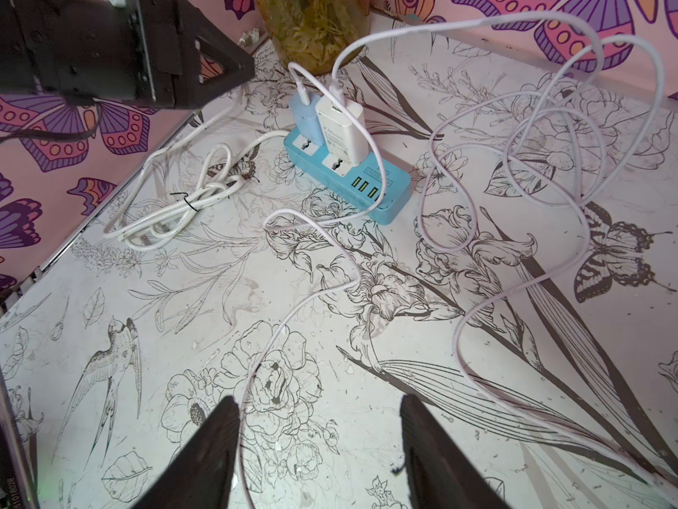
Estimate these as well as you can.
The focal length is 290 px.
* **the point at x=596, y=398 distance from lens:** 235 mm.
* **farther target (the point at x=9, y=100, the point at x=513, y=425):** The point at x=9, y=100.
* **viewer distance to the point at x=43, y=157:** 383 mm.
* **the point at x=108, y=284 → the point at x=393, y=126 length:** 418 mm.
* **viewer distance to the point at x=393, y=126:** 355 mm.
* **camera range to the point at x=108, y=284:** 360 mm.
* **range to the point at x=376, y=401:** 260 mm.
